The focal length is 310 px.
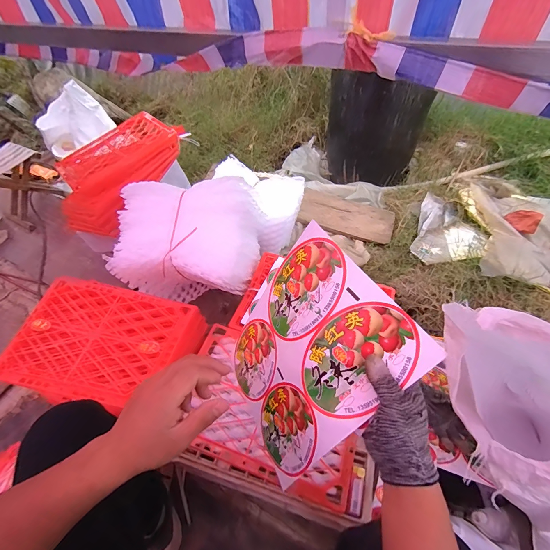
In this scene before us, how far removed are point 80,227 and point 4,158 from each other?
786 millimetres

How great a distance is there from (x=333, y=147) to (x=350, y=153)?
0.139m

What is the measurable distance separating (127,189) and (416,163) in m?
1.470

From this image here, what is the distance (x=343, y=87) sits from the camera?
4.612 ft

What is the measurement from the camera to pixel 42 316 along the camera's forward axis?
31.89 inches

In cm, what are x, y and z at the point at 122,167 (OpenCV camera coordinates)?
(-51.6, -36.4, 104.3)

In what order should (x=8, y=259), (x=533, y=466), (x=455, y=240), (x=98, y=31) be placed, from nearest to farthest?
(x=533, y=466) → (x=98, y=31) → (x=455, y=240) → (x=8, y=259)

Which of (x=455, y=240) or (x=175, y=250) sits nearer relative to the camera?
(x=175, y=250)

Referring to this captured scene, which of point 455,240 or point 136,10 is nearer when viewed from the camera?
point 136,10

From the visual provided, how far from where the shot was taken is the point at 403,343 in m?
0.363

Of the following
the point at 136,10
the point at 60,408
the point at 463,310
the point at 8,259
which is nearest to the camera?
the point at 60,408

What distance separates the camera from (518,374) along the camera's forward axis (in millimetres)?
702

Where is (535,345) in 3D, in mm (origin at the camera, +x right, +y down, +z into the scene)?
(576, 157, 682)

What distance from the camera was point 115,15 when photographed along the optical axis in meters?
0.920

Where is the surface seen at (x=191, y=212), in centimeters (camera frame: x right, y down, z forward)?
(-23.2, -17.5, 86.1)

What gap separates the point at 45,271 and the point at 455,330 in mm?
1649

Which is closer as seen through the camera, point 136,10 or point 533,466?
point 533,466

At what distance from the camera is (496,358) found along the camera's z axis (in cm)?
73.5

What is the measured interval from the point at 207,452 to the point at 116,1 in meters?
1.208

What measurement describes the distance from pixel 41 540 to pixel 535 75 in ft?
3.443

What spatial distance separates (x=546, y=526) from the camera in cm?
57.3

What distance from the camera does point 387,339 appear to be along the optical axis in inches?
14.54

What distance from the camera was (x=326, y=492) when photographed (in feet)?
1.954
